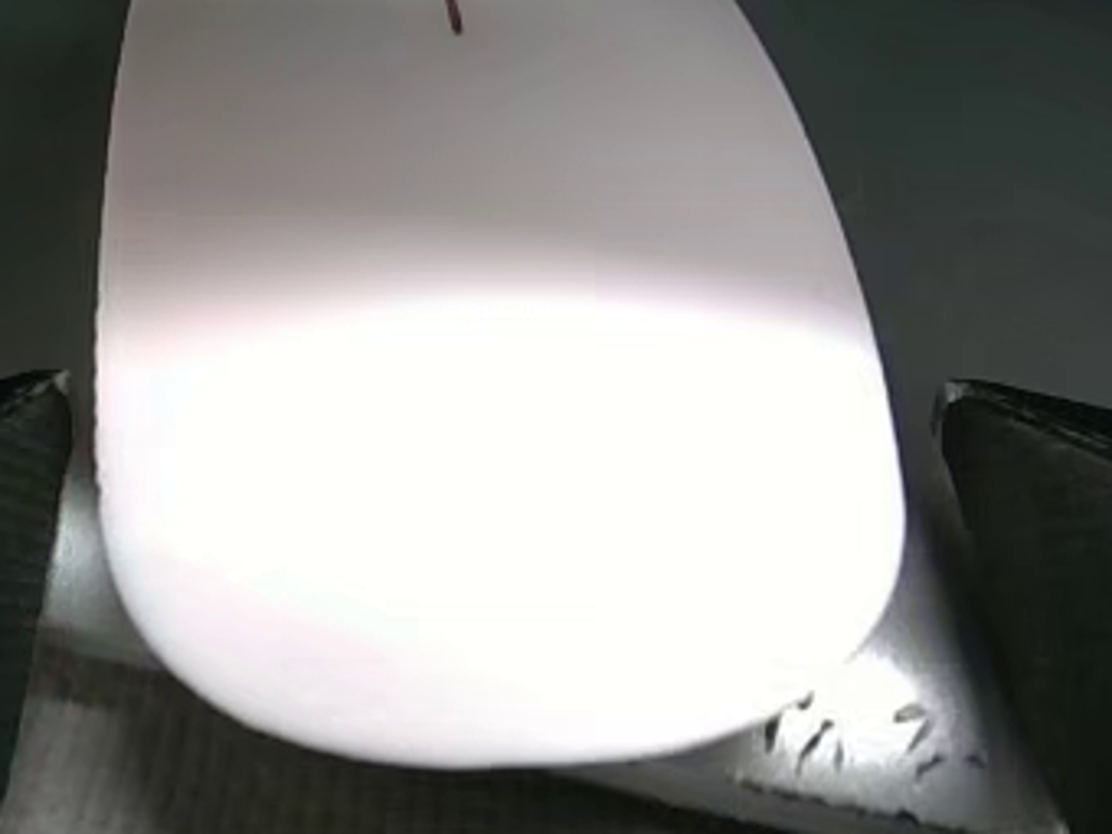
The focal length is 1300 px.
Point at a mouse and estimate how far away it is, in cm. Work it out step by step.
Pixel: (485, 387)
Edges: (96, 341), (860, 294)
Apparent span = √((860 - 96)² + (341 - 294)²) = 765 px
Real span ≈ 5.5 cm
Distance = focal length · real span / apparent span = 1300 · 5.5 / 765 = 9.3 cm
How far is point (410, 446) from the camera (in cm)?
8.4
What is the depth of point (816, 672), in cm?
8.1
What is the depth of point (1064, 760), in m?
0.082
